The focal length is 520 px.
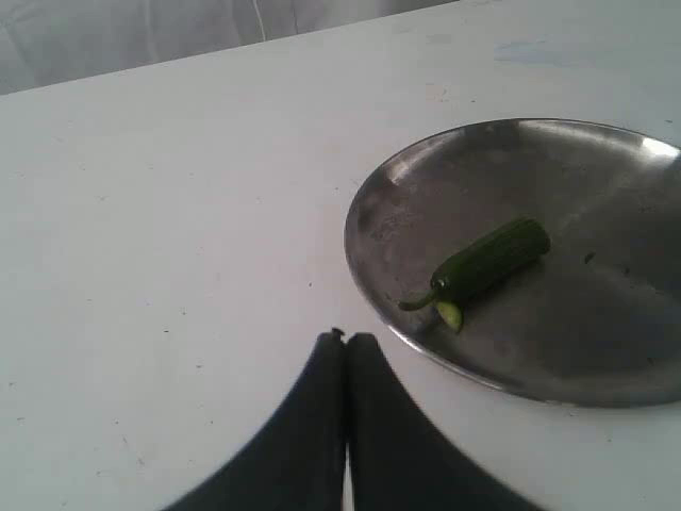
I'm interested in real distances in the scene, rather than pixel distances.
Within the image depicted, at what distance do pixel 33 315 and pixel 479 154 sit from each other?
0.338 metres

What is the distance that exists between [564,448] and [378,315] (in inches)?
4.57

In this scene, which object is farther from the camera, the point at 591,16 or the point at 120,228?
the point at 591,16

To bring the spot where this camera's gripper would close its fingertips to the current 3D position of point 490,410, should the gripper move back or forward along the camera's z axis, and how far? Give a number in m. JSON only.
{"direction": "forward", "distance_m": 0.133}

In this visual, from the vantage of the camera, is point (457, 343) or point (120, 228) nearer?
point (457, 343)

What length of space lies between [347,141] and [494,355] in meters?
0.265

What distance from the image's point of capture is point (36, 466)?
0.834 ft

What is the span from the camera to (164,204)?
0.430 meters

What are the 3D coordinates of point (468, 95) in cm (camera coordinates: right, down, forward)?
(13.1, -13.7, 52.8)

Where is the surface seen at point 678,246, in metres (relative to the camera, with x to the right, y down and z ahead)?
(0.205, 0.009, 0.319)

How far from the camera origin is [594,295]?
0.300 meters

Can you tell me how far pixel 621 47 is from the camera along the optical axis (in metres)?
0.576

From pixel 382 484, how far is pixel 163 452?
0.223m

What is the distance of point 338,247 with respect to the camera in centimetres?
36.1

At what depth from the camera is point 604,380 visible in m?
0.258

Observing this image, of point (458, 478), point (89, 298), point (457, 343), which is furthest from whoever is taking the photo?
point (89, 298)

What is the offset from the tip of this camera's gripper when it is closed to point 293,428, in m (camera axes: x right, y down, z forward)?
(-0.008, -0.003, -0.042)

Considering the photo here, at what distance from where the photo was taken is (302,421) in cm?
8.0

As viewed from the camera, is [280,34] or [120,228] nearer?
[120,228]

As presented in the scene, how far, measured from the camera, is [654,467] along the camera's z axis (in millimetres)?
224

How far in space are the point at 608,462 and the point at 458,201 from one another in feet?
0.650

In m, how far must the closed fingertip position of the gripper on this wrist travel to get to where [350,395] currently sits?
0.031

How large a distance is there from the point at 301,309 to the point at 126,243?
16.0 centimetres

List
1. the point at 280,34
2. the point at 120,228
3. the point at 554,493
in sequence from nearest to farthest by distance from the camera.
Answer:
1. the point at 554,493
2. the point at 120,228
3. the point at 280,34

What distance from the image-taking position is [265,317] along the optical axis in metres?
0.316

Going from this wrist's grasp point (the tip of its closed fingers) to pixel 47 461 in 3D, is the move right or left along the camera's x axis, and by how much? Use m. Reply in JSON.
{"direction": "left", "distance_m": 0.143}

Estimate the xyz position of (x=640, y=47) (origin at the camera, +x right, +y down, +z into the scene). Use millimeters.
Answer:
(325, -199, 570)
